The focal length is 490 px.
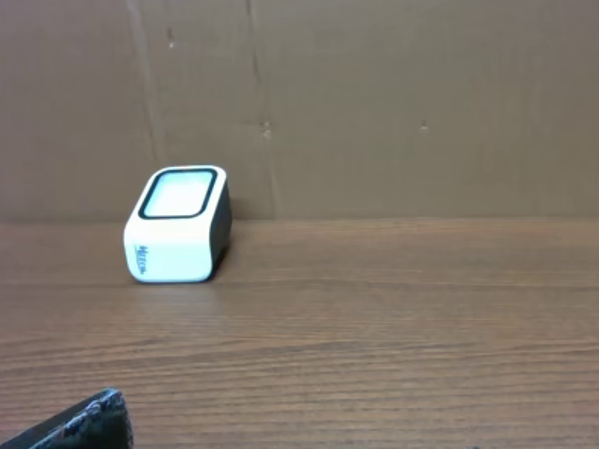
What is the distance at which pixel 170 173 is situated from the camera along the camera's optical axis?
1.923 feet

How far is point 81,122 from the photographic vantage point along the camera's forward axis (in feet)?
2.214

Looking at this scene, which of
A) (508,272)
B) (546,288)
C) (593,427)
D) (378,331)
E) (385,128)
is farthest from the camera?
(385,128)

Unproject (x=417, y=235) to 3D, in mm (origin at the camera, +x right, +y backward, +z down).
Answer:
(143, -579, 14)

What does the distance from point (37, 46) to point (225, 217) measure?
0.319 meters

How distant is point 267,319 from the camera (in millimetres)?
454

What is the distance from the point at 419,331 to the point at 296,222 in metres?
0.281

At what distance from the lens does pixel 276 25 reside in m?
0.577

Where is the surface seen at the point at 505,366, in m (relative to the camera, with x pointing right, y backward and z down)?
(0.158, -0.358, 0.109)

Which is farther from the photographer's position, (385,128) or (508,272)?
(385,128)

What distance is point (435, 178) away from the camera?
0.610 meters

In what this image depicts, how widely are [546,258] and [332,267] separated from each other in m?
0.231

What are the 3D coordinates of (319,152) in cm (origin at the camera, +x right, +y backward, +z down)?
(2.7, -62.7, -9.1)

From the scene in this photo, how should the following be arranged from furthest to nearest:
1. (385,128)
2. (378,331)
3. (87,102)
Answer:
1. (87,102)
2. (385,128)
3. (378,331)

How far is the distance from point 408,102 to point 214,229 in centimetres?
27.0

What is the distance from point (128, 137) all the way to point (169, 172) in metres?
0.120

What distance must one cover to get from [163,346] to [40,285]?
21.0 centimetres

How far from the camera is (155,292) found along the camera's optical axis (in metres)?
0.522

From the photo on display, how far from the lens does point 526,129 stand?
22.21 inches

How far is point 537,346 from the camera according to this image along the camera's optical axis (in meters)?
0.373

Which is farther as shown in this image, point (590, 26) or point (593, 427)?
point (590, 26)

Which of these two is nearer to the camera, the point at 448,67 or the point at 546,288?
the point at 546,288

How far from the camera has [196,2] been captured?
0.586 metres
